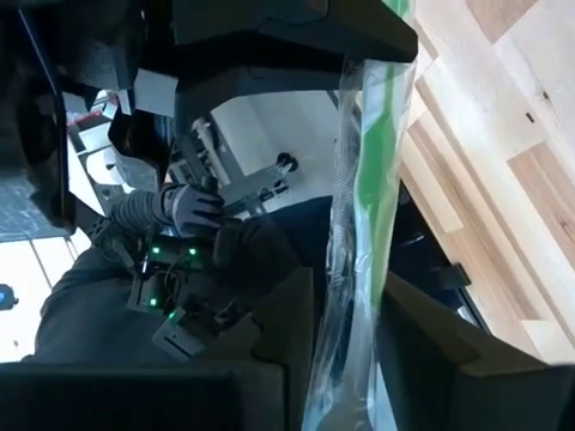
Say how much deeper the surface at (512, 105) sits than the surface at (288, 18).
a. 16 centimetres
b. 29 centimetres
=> a
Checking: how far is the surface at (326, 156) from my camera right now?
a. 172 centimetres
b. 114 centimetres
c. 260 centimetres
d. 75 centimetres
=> c
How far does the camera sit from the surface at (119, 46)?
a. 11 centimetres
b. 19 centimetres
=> a
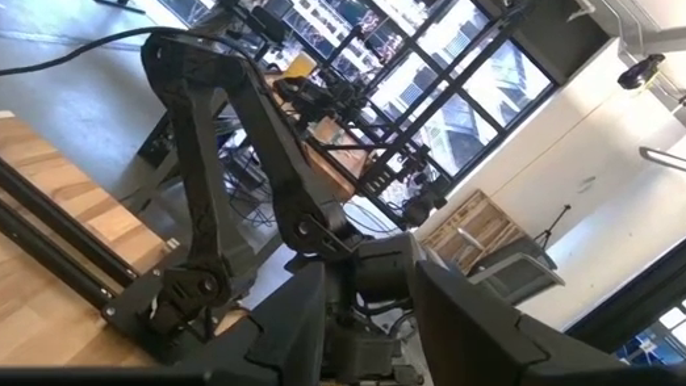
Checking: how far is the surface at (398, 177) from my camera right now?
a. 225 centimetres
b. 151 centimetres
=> a
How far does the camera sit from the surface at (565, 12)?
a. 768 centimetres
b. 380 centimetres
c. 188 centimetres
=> b
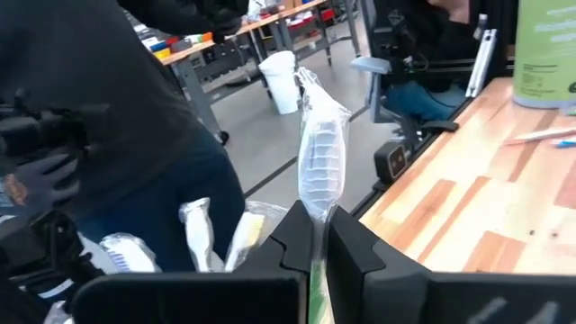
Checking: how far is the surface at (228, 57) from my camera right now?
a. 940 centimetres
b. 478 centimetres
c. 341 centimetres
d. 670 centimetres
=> c
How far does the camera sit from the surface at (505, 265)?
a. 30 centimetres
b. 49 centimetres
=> a
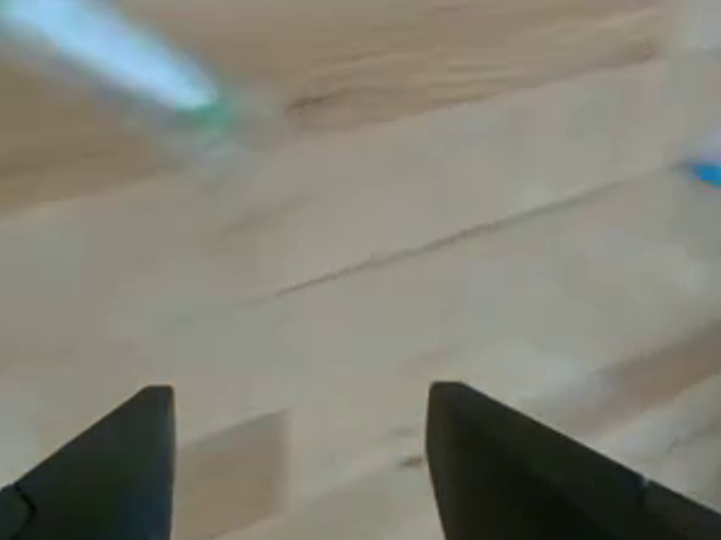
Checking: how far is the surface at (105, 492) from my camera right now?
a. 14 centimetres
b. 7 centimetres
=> b
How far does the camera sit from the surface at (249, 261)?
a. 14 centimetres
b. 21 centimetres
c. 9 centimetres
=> b
